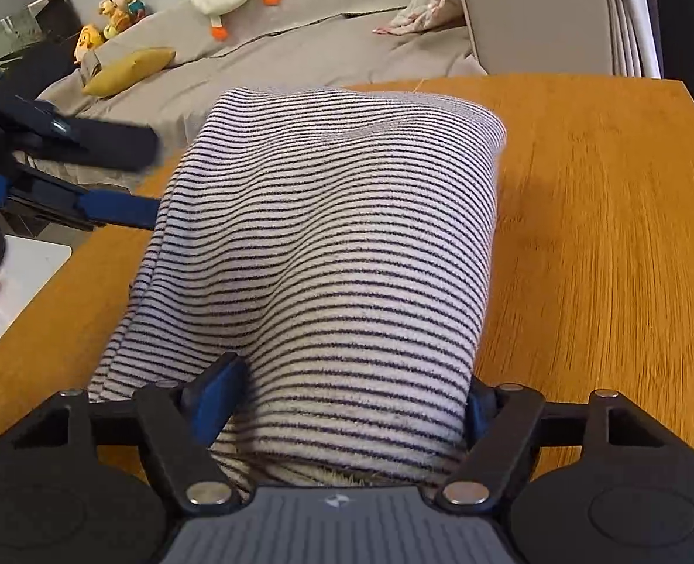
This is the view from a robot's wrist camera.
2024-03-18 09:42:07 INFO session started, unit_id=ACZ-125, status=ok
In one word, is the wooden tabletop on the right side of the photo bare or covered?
Bare
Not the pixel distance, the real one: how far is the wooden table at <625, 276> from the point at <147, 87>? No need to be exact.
166 cm
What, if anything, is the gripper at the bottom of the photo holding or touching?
It is gripping a piece of striped fabric.
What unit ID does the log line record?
The log line records the unit ID ACZ-125.
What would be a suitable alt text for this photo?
Robot grippers handle a striped cloth on a wooden table, with a sofa in the background.
